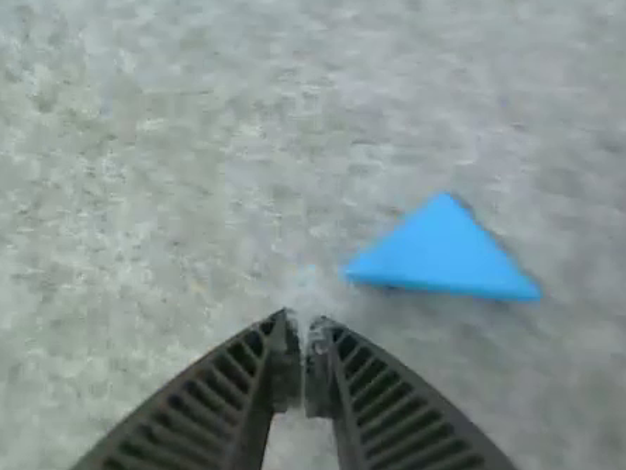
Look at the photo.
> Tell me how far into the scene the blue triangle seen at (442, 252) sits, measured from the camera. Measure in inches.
6.2 inches.
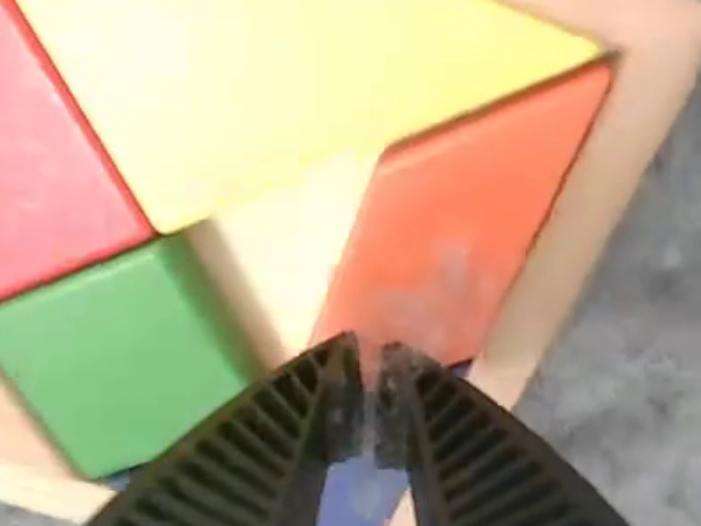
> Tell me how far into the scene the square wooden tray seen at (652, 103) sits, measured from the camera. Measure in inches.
4.3 inches.
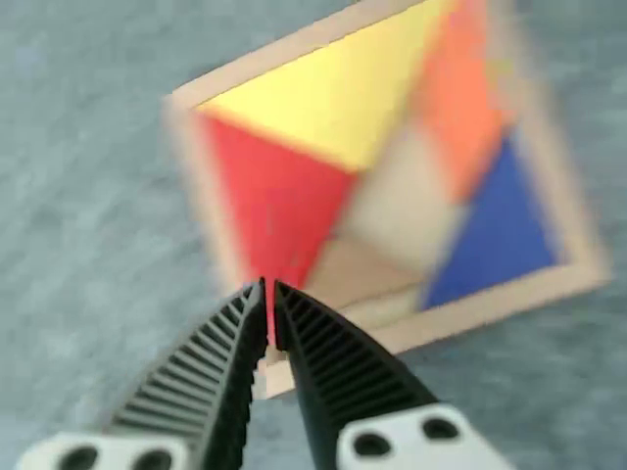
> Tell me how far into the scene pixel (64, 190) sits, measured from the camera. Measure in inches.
7.5 inches.
